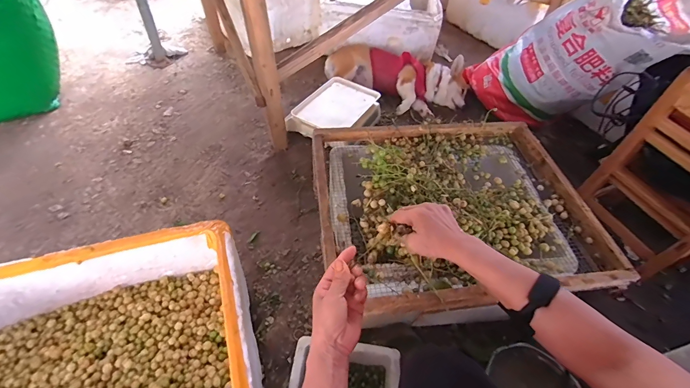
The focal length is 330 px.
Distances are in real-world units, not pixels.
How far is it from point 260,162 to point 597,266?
990mm

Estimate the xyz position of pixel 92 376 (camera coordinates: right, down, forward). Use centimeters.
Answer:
(-44.6, 32.2, 57.8)

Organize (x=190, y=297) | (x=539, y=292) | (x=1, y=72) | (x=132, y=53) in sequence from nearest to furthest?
(x=539, y=292) → (x=190, y=297) → (x=1, y=72) → (x=132, y=53)

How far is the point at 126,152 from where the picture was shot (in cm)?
114.4

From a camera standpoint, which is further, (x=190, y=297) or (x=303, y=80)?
(x=303, y=80)

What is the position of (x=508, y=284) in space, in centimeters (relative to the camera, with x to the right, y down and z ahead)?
(19.7, 11.0, 39.6)

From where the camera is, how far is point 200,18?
5.769 feet

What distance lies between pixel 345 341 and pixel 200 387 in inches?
13.28

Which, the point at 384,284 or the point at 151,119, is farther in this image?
the point at 151,119

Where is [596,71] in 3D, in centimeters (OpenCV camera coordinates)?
(80.7, -39.4, 105.1)

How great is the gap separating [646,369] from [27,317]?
1002 mm

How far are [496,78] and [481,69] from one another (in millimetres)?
95

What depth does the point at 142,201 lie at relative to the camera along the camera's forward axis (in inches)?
40.88

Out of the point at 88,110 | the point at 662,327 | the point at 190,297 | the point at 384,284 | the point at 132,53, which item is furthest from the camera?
the point at 132,53

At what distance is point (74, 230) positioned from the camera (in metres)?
0.943

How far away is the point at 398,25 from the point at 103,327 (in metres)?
1.536

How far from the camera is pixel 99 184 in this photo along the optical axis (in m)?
1.055

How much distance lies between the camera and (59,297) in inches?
25.86

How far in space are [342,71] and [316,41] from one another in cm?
42.4

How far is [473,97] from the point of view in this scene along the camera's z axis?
149.2cm

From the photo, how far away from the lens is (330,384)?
354 mm

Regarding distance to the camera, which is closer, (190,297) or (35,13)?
(190,297)

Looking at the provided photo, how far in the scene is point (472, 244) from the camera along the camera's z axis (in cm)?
43.9
